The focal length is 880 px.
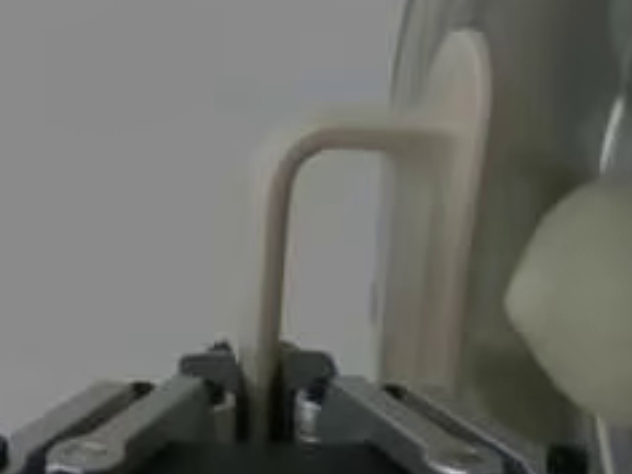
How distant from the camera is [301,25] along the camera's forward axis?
0.444 meters

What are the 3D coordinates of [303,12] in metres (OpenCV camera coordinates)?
(-0.007, -0.115, 0.443)

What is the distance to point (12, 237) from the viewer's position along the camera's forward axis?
44.2 cm

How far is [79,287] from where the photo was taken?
1.490 ft

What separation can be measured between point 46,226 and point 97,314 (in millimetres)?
54

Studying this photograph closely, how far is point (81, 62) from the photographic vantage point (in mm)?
429

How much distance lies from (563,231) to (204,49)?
0.223 m

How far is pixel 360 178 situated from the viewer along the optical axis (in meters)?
0.472

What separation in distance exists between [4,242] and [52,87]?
0.084 m

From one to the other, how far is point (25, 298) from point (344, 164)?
0.594ft

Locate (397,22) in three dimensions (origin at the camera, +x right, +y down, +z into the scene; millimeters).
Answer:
(41, -110, 452)

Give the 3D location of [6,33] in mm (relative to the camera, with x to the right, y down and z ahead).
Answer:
(-155, -101, 419)

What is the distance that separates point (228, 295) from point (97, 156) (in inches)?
3.97

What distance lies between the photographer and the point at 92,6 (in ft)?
1.389

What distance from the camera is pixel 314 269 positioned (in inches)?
18.79

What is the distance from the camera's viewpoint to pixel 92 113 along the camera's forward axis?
1.427 ft

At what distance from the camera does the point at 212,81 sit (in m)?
0.443
